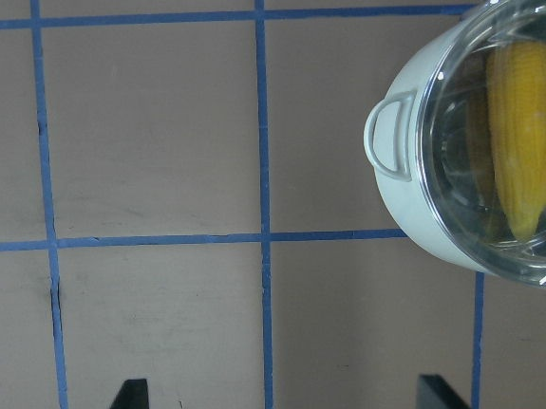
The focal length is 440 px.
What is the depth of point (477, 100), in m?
0.414
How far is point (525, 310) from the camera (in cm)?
49.8
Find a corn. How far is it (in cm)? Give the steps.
Location: (520, 143)
Endpoints: (516, 43), (516, 238)
Size in pixels = 238 − 43 = 195 px
True size ≈ 17.7 cm
Depth = focal length × true size / size in pixels = 440 × 17.7 / 195 = 39.9 cm
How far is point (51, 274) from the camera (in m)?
0.498
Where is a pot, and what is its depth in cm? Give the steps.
Location: (404, 190)
Endpoints: (454, 26), (454, 263)
Size in pixels = 263 − 26 = 237 px
True size ≈ 20.3 cm
Depth = focal length × true size / size in pixels = 440 × 20.3 / 237 = 37.7 cm
